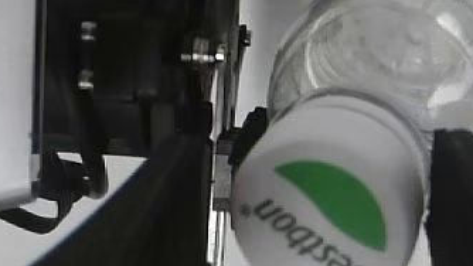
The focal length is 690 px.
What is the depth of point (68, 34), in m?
0.172
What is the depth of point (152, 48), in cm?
17.0
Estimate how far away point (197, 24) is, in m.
0.186
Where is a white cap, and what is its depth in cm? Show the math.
Location: (327, 191)
Edge pixels: (237, 175), (420, 221)
Span in pixels = √((420 - 237)² + (221 - 175)²) = 189 px
True span ≈ 3.1 cm
Depth = focal length × true span / span in pixels = 690 × 3.1 / 189 = 11.3 cm
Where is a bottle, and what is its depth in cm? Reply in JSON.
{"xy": [400, 57], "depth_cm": 16.3}
